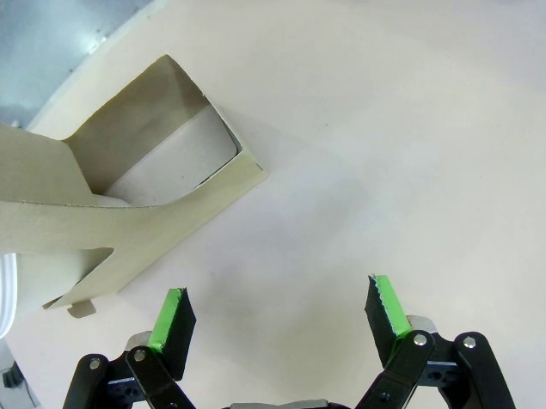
### what depth is the spot at pixel (x=498, y=19) at
(Unit: mm)
around 227 millimetres

### How much distance separates the camera from the spot at pixel (x=395, y=151), in mm?
around 235 millimetres

### If I'm looking through this camera, how far away is the spot at pixel (x=146, y=247), in mm?
around 208 millimetres

### For the log: distance between the spot at pixel (x=124, y=393) and the spot at pixel (x=422, y=153), in mm?
around 250 millimetres

### Find the depth of the spot at pixel (x=266, y=45). (Unit: mm)
around 260 millimetres

### The spot at pixel (x=124, y=393) or the spot at pixel (x=252, y=338): which one is farther away from the camera?
the spot at pixel (x=252, y=338)

